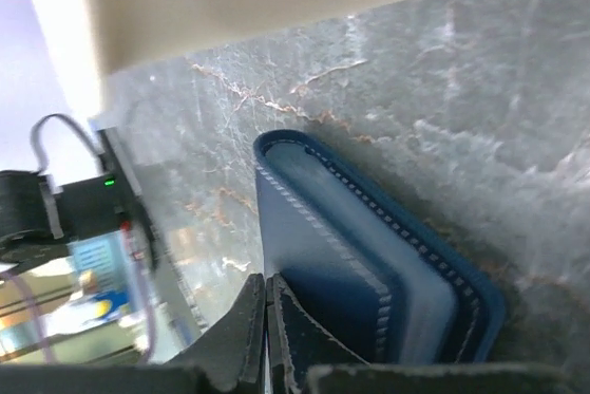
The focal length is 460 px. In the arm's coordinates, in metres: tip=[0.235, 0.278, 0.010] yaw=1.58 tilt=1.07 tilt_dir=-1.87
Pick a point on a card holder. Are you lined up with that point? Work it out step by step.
Card holder: pixel (386, 286)
Spot straight below the gripper: (304, 268)
Error right in the image ≈ 0.051 m
Error up in the image ≈ 0.040 m (measured in the arm's xy plane; from this camera angle, the point appears below the landing spot)
Image right, in the arm's axes = (cos(yaw), sin(yaw)) = (cos(1.58), sin(1.58)) = (-0.009, 1.000)
Image up, in the arm's axes = (-sin(yaw), cos(yaw)) = (-1.000, -0.009)
Move = error right × image right + error up × image up = 0.051 × (-0.009, 1.000) + 0.040 × (-1.000, -0.009) = (-0.040, 0.051) m
Target = tip + move = (0.235, 0.278) + (-0.040, 0.051) = (0.195, 0.329) m
Length of the move = √((-0.040)² + 0.051²) = 0.065 m
Lined up (within 0.02 m)? 0.065 ≥ 0.02, so no
